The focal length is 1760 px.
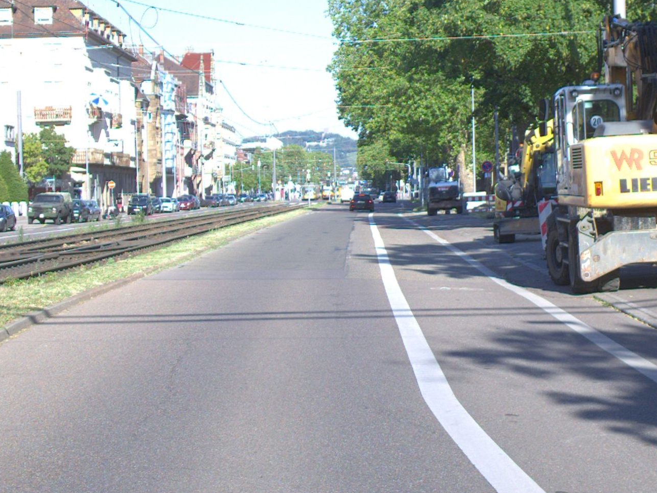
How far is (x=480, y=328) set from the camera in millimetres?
20473

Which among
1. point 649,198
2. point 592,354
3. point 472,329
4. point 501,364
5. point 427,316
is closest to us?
point 501,364

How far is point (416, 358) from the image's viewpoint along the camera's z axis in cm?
1699

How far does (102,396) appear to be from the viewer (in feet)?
45.2

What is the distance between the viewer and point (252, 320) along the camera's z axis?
21.8m

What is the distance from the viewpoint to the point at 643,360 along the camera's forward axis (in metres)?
17.1

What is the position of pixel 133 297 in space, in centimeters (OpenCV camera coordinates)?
(-294, 76, 2652)

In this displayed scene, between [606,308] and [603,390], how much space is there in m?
10.3

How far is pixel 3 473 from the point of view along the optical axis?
390 inches

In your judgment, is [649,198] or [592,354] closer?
[592,354]

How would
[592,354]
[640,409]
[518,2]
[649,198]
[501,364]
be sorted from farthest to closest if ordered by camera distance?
[518,2] → [649,198] → [592,354] → [501,364] → [640,409]

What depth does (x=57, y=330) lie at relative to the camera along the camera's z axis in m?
20.3

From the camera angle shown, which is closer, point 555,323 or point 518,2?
point 555,323

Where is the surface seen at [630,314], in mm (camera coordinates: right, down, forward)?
(3997, 898, 23325)

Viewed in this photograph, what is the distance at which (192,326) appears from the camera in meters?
21.1

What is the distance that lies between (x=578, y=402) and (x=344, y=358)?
3814mm

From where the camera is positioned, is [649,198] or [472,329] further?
[649,198]

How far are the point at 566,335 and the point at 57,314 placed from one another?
6.54 m

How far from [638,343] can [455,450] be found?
8.58 m

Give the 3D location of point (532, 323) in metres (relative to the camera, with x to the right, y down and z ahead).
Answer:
(2.49, 0.94, 21.53)

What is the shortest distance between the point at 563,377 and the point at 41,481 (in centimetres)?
678

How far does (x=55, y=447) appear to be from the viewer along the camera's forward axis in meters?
11.1

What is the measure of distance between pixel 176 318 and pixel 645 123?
32.1 feet
